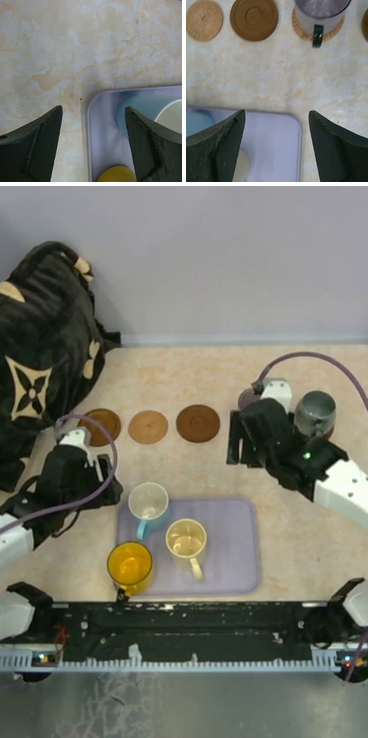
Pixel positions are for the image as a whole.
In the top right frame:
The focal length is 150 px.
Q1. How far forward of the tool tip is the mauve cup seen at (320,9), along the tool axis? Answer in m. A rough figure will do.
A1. 0.24 m.

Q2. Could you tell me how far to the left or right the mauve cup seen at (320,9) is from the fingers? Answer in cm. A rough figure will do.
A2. Right by 9 cm.

